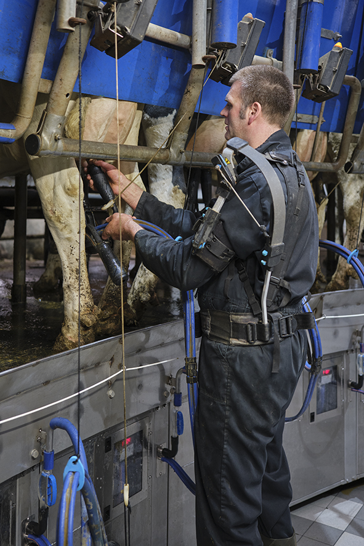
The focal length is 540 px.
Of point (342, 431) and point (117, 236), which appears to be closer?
point (117, 236)

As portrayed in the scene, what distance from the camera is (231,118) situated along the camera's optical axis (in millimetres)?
1749

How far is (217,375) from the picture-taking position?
1.68 metres

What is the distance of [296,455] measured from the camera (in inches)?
120

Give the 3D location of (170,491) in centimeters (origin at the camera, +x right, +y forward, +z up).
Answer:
(-5, 242, -98)

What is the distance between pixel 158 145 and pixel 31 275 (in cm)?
308

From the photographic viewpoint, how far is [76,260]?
2.59m

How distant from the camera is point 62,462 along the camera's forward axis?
6.18 ft

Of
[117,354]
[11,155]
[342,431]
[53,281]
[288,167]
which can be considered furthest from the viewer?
[53,281]

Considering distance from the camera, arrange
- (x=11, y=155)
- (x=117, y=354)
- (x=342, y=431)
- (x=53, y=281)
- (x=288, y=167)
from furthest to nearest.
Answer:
(x=53, y=281) > (x=342, y=431) > (x=11, y=155) > (x=117, y=354) > (x=288, y=167)

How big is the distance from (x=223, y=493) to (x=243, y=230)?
804mm

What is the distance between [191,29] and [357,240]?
236 centimetres

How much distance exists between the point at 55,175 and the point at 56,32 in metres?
0.64

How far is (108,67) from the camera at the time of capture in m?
2.25

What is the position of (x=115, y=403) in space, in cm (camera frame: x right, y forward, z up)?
(-26, 208, -50)

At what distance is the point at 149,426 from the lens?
233cm

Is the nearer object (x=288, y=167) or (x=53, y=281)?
(x=288, y=167)

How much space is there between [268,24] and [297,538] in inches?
102

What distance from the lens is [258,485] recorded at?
1698 mm

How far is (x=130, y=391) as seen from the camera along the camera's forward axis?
2.15 metres

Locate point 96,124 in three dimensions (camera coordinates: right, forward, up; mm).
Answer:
(-402, 2541, 696)

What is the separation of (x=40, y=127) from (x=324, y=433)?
7.71 feet
